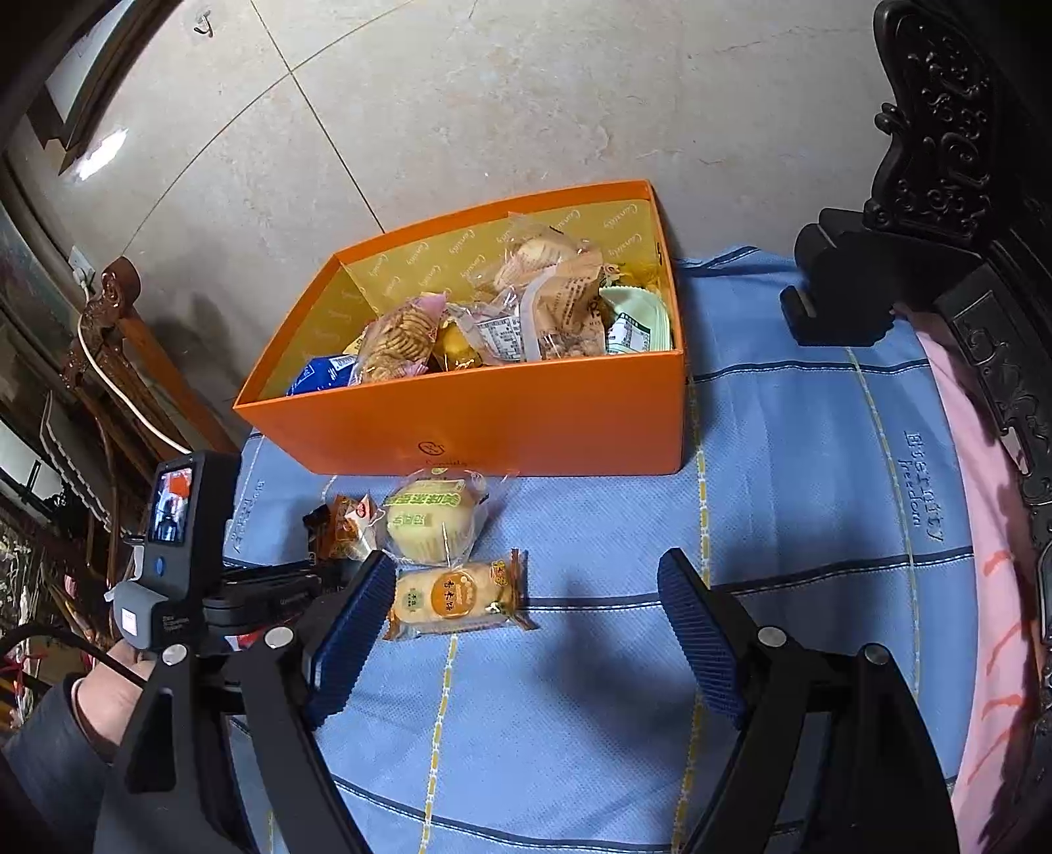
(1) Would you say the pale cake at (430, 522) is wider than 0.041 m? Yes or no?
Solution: yes
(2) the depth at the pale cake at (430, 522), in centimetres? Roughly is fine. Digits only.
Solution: 24
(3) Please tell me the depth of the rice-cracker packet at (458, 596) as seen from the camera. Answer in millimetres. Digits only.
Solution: 234
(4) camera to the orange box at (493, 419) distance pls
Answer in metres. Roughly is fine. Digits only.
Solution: 0.23
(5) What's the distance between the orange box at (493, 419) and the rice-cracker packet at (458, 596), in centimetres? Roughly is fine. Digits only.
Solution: 11
